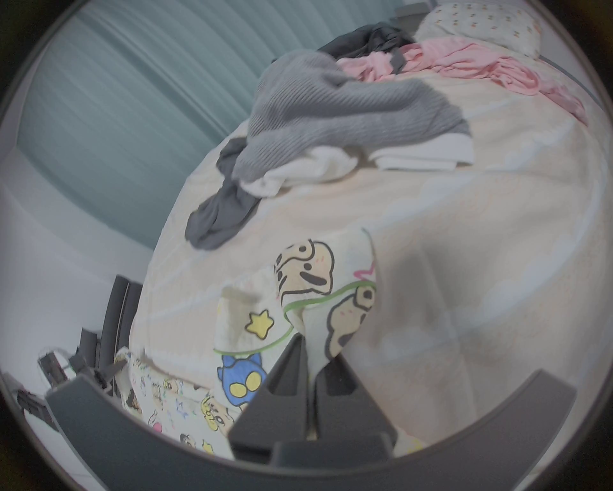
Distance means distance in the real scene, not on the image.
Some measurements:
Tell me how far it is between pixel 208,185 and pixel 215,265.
roughly 312 millimeters
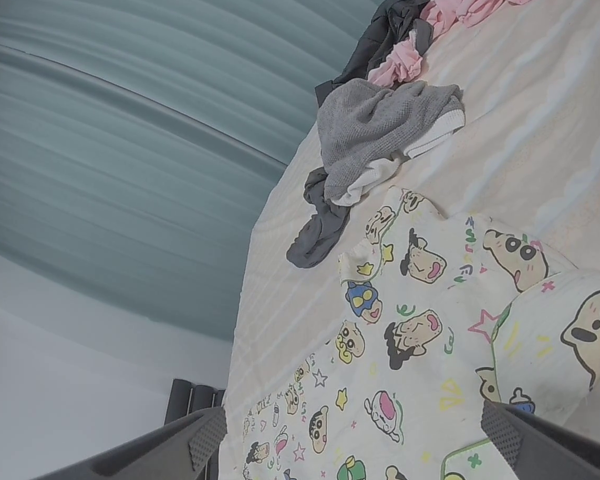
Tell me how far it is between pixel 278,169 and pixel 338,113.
roughly 1247 millimeters
